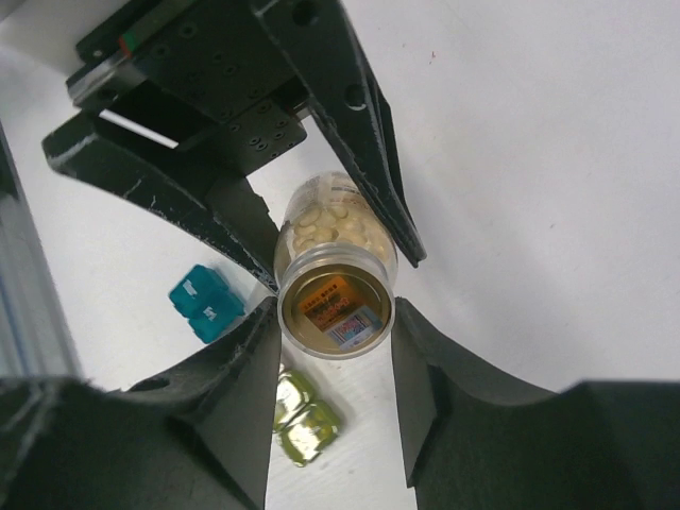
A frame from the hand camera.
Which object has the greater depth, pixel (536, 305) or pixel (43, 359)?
pixel (43, 359)
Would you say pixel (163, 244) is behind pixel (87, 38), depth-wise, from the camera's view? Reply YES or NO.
YES.
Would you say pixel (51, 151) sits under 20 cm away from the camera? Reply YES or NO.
YES.
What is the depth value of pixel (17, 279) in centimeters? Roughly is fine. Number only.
41
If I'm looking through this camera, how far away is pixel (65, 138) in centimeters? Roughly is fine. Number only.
12
